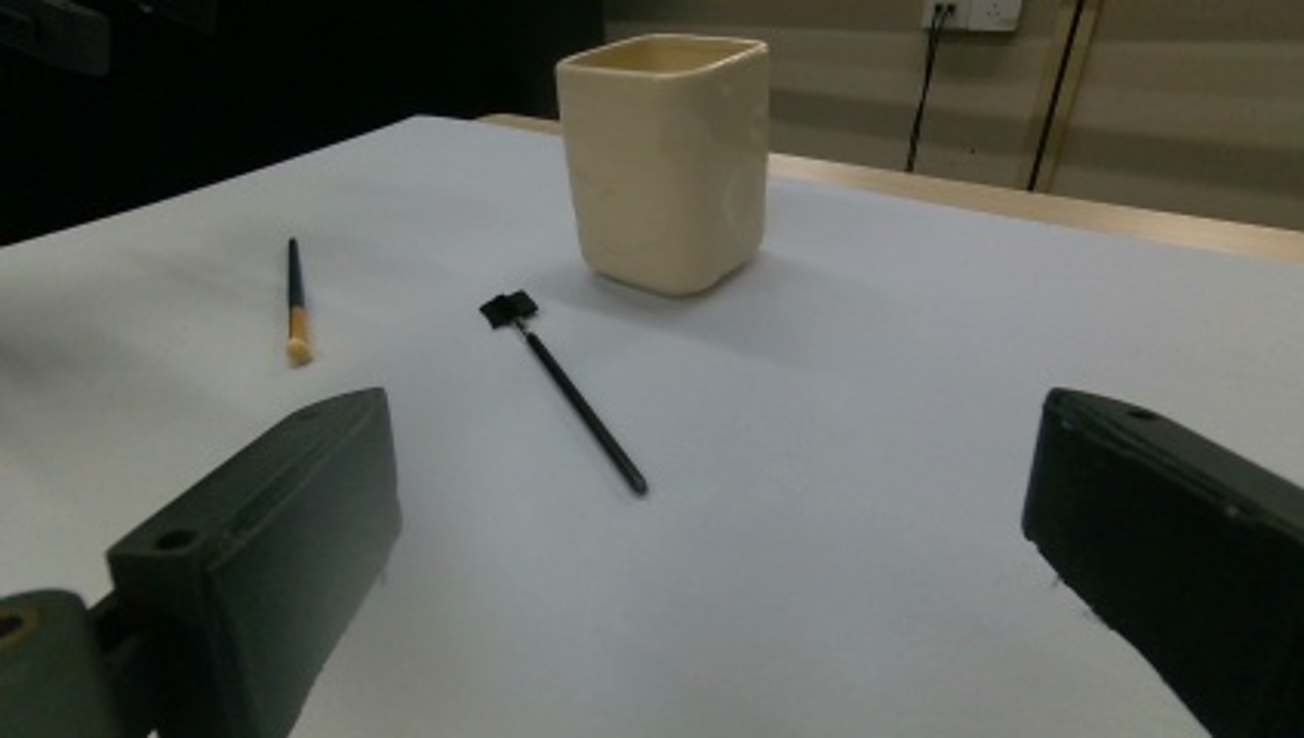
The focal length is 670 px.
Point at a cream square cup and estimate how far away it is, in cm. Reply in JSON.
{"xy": [662, 152], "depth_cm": 29.2}
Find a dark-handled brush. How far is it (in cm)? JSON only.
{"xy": [293, 302], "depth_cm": 35.2}
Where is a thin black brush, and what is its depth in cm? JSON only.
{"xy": [576, 404], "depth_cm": 27.2}
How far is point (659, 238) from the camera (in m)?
0.318
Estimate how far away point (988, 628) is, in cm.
18.3
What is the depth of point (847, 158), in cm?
153.1
